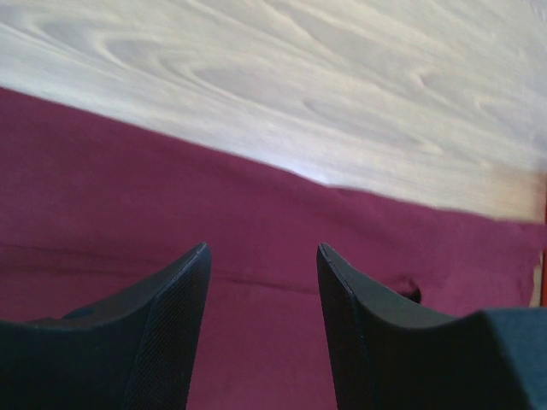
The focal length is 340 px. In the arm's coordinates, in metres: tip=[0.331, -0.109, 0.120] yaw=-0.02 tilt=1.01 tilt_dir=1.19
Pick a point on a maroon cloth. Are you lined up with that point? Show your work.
Maroon cloth: pixel (105, 198)
Spot straight below the gripper: (198, 241)
Gap right in the picture ≈ -0.060 m
Gap up in the picture ≈ 0.029 m
Picture right, in the arm's axes = (cos(yaw), sin(yaw)) = (cos(-0.02), sin(-0.02)) = (1.000, -0.020)
Picture up, in the arm's axes = (-sin(yaw), cos(yaw)) = (0.020, 1.000)
Move = gap right × picture right + gap up × picture up = -0.060 × (1.000, -0.020) + 0.029 × (0.020, 1.000) = (-0.059, 0.030) m
New position = tip + move = (0.331, -0.109) + (-0.059, 0.030) = (0.272, -0.079) m
Distance to move = √((-0.059)² + 0.030²) = 0.066 m
Lined up (within 0.02 m)? 0.066 ≥ 0.02, so no
